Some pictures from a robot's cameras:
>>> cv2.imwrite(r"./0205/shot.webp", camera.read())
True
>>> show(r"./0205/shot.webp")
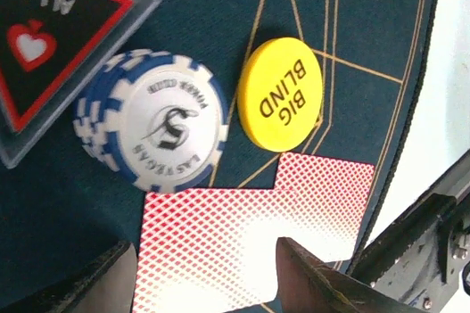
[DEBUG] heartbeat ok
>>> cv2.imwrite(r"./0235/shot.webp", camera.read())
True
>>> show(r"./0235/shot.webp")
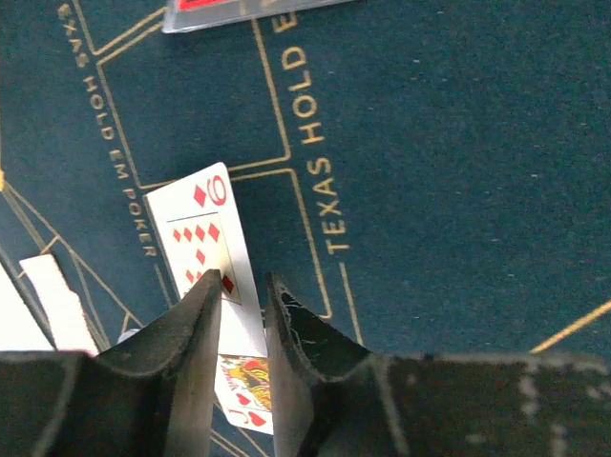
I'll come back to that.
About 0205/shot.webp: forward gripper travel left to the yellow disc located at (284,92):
6.5 cm.
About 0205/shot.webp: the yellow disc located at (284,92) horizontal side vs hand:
Right.
